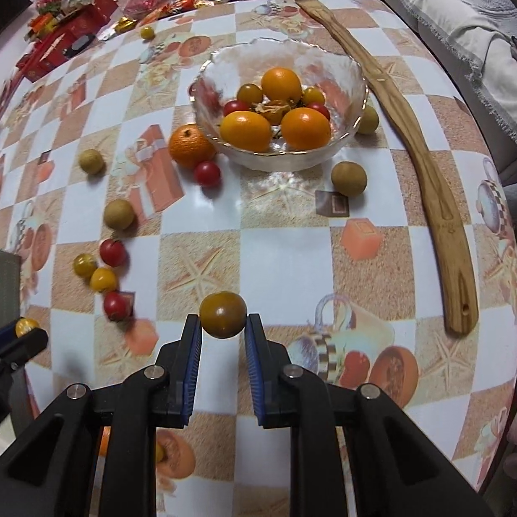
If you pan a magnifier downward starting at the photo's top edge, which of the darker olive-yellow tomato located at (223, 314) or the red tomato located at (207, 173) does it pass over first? the red tomato
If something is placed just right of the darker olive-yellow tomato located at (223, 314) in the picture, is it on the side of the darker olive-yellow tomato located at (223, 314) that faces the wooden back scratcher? yes
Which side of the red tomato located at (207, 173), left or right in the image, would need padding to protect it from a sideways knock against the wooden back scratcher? right
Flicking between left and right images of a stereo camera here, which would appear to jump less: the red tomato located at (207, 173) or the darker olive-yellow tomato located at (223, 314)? the red tomato
